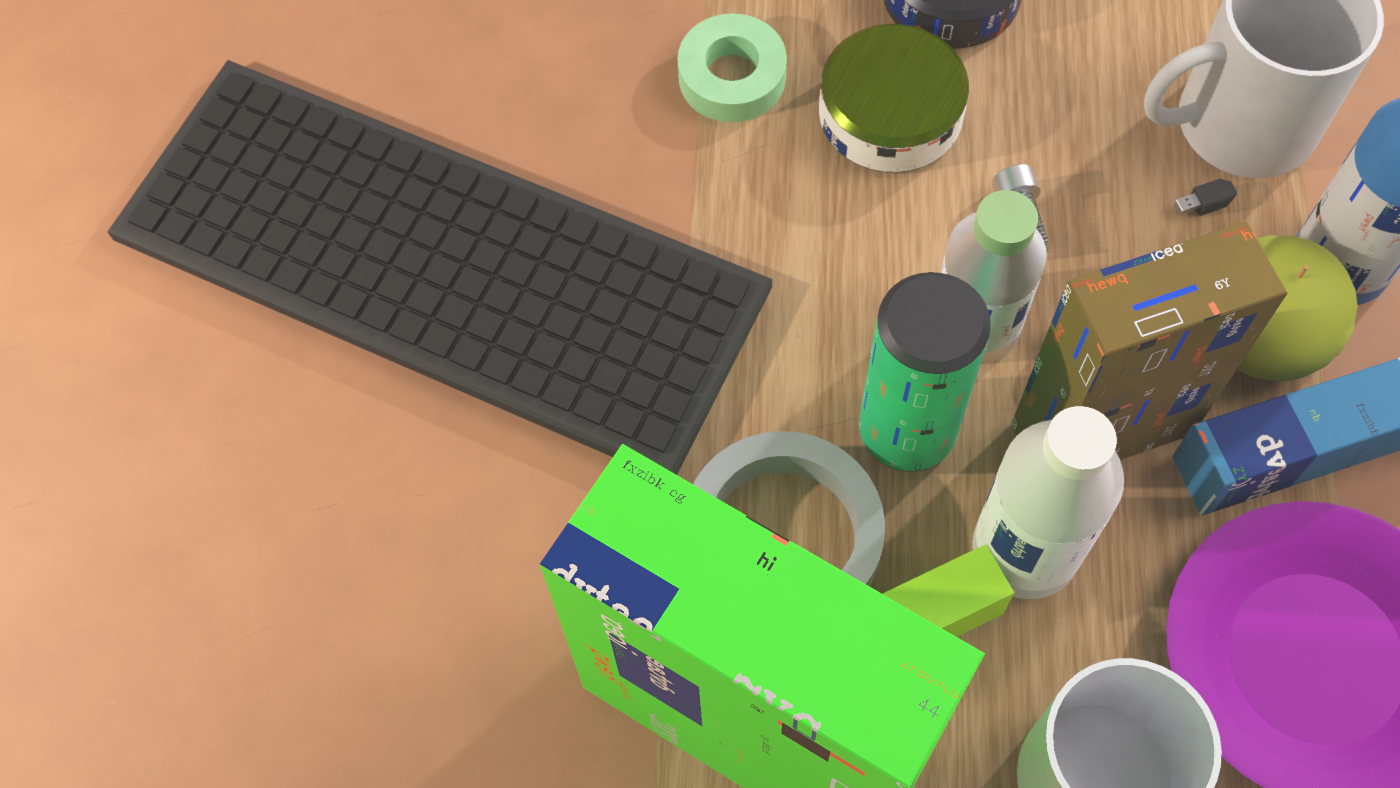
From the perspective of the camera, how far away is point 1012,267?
2.672 ft

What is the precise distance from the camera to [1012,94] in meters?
0.971

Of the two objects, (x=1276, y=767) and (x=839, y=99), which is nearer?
(x=1276, y=767)

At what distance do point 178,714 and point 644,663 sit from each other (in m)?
0.284

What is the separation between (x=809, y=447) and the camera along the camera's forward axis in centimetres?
85.6

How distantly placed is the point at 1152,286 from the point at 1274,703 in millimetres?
236

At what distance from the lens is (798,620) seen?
63.1cm

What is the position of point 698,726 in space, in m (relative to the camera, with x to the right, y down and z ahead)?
(-0.001, 0.151, 0.739)

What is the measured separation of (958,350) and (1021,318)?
0.397 feet

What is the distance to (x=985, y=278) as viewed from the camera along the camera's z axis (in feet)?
2.690

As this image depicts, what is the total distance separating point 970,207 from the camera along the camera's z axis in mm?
940

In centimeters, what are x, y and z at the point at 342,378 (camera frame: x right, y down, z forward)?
(-19.8, -0.9, 90.4)

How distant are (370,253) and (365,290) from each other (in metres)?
0.022

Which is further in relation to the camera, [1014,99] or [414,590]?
[1014,99]

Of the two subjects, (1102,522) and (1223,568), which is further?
(1223,568)

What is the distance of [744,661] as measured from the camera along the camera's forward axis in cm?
62.5

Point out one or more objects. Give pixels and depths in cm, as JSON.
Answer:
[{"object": "box", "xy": [746, 640], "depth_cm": 62.9}, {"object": "bottle", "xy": [1051, 500], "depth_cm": 73.9}]

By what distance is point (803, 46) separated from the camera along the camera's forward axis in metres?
0.988
